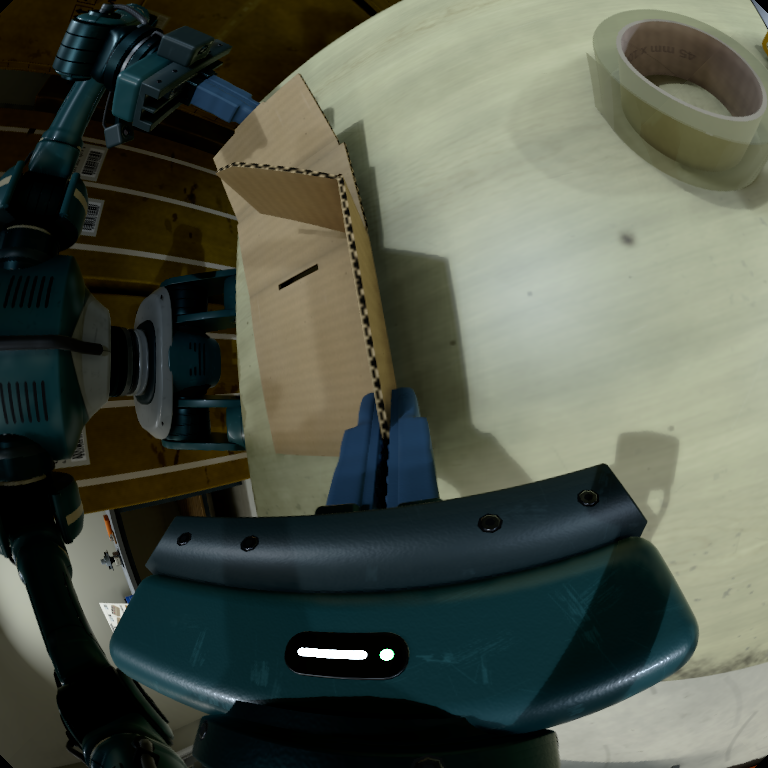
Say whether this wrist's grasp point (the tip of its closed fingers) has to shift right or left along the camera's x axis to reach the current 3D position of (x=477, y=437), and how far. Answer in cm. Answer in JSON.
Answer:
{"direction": "right", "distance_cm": 4.7}

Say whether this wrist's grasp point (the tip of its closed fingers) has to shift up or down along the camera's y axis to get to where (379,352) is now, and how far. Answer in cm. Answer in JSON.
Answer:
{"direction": "up", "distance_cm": 2.4}

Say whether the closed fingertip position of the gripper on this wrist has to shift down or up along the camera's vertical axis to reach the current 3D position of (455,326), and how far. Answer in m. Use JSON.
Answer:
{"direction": "up", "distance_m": 0.043}

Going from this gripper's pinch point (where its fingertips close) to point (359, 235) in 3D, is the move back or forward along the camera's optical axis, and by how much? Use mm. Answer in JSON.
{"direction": "back", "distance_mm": 20}

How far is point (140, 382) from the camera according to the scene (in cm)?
47.0

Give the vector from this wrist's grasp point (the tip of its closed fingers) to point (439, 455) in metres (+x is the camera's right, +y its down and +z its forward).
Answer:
(0.028, 0.029, 0.027)

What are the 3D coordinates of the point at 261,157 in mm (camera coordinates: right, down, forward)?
(-100, -185, 204)

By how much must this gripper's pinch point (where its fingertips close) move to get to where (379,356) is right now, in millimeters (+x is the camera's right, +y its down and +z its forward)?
(-5, -22, -25)

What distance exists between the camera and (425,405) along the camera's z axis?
0.184m

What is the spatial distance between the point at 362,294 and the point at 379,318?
0.132ft

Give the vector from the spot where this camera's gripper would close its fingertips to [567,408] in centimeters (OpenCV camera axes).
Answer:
(8.5, 0.0, -1.4)

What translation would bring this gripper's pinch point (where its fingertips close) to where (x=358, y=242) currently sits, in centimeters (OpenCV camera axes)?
(-1.4, -7.0, -2.8)

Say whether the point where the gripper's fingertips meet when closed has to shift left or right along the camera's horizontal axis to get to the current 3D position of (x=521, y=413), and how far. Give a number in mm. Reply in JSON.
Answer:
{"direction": "right", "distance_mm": 66}

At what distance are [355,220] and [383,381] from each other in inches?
2.80

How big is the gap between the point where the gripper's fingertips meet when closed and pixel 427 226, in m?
0.112

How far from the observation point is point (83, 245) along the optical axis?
0.788 meters

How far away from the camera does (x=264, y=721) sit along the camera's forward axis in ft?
0.075

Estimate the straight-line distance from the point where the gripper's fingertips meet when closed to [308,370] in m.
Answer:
0.097

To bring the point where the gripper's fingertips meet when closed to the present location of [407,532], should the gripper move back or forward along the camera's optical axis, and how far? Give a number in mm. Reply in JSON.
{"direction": "back", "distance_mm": 95}
